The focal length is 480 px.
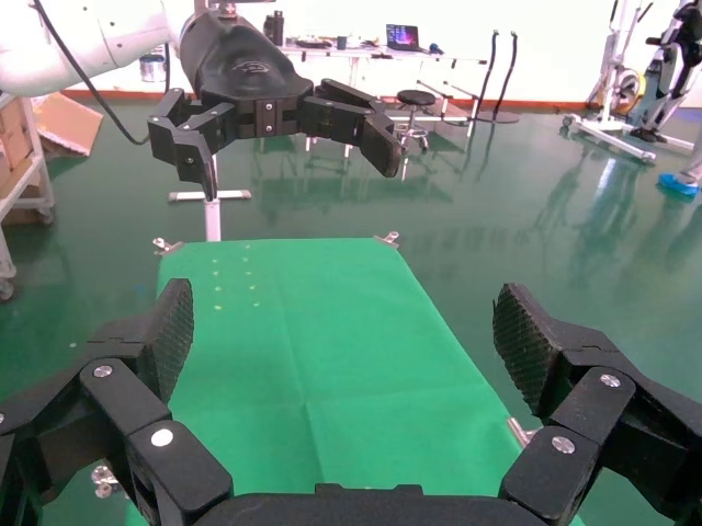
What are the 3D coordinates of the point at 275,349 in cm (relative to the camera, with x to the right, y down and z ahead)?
(-14.6, 16.6, 91.4)

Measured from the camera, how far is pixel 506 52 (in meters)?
4.200

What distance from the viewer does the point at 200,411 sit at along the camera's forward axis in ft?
2.538

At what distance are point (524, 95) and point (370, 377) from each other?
428.2 cm

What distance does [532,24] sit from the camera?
4.137 meters

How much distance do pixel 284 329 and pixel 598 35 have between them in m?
4.578

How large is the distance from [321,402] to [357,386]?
72 mm

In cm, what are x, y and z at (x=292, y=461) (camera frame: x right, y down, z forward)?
(-8.8, 29.6, 70.2)

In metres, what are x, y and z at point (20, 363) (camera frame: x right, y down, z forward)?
(-1.005, 0.305, 1.370)

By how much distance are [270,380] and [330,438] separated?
163mm

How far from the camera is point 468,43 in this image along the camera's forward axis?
409.9 cm

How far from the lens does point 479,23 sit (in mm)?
4036

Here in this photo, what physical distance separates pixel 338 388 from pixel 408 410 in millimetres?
125

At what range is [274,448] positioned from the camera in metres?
0.721

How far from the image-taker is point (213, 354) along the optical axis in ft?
2.923

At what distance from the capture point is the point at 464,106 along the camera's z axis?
4.167 m

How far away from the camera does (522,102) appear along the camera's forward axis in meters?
4.484

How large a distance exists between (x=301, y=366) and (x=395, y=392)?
17.7cm
